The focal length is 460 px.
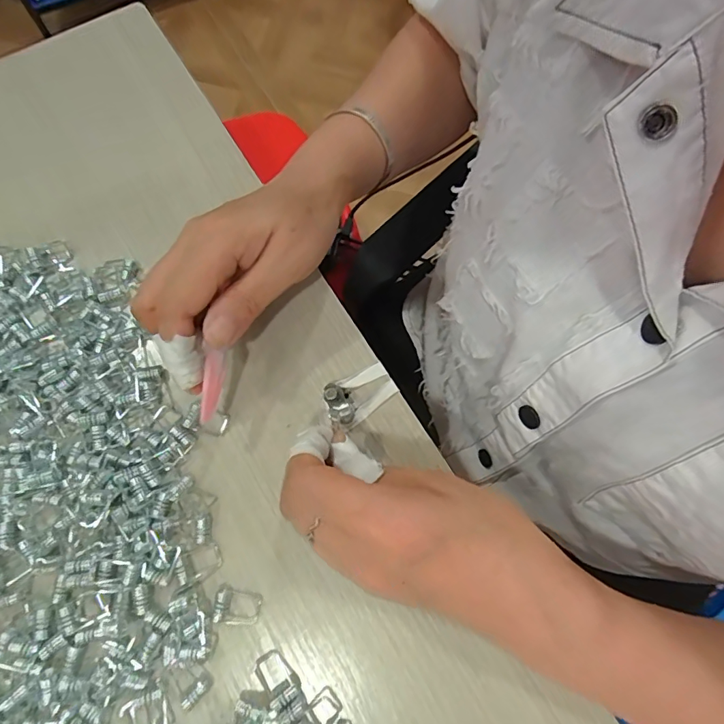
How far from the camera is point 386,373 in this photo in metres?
0.27

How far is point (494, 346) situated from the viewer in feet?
0.89

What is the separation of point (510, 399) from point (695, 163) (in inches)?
5.90

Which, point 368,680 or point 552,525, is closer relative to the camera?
point 368,680

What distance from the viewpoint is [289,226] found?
8.83 inches

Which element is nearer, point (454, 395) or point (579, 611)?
point (579, 611)

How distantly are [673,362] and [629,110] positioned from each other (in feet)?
0.33

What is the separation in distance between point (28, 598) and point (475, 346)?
0.28m

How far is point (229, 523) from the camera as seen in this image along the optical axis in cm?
24.6

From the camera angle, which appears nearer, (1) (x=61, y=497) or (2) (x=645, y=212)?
(2) (x=645, y=212)

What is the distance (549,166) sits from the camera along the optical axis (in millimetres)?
209

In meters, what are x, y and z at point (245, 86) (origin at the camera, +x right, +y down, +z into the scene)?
(-0.339, -0.802, 1.350)

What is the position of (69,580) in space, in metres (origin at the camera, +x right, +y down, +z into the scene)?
(-0.145, 0.109, 0.230)

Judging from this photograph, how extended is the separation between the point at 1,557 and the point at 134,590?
0.235ft

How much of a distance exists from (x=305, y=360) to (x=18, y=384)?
0.16m

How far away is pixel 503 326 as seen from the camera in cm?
25.2

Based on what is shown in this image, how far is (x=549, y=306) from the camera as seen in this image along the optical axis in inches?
8.98

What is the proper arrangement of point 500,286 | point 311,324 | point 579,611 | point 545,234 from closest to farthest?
point 579,611 → point 545,234 → point 500,286 → point 311,324

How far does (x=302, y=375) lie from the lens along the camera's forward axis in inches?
10.54

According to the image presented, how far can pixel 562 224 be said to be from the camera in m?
0.21

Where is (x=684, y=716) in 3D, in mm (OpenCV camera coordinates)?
(129, 142, 185)

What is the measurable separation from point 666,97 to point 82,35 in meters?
0.39

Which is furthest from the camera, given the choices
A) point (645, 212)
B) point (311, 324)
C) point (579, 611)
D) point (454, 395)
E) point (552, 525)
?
point (454, 395)
